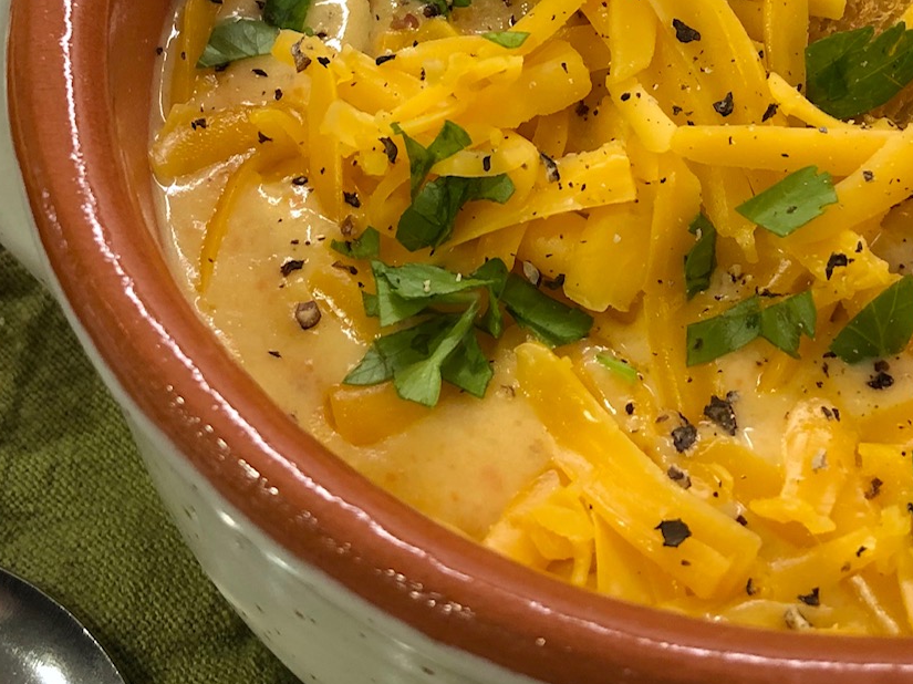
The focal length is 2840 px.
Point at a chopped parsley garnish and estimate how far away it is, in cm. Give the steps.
Position in the image: (453, 327)
Endpoints: (373, 341), (587, 312)
Apparent size = sqrt((587 - 373)^2 + (341 - 312)^2) = 216 px
Physical size: about 2.2 cm
Depth = focal length * physical size / apparent size = 2840 * 2.2 / 216 = 28.9 cm
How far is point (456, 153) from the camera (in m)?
0.287
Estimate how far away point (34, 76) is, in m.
0.289
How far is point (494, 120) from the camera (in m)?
0.290
